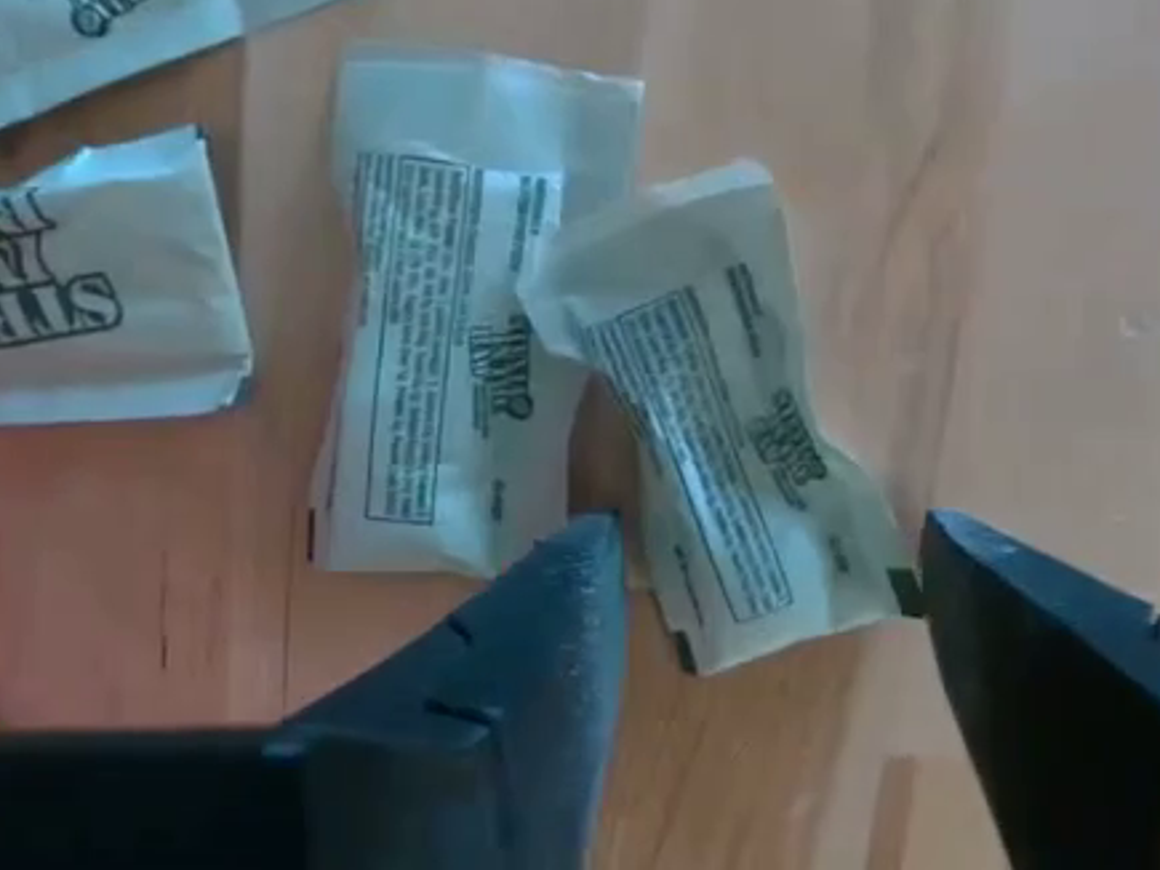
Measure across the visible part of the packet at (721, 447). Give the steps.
True size ≈ 5.8 cm
Edge pixels: (632, 202), (793, 643)
Size in pixels = √((793 − 632)² + (643 − 202)²) = 469 px
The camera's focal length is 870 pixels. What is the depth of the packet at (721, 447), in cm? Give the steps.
Depth = focal length × true size ÷ size in pixels = 870 × 5.8 ÷ 469 = 10.8 cm
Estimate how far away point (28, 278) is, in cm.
9.4
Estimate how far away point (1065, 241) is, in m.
0.107
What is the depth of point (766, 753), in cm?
11.6
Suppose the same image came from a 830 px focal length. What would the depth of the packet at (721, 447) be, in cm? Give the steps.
Depth = focal length × true size ÷ size in pixels = 830 × 5.8 ÷ 469 = 10.3 cm
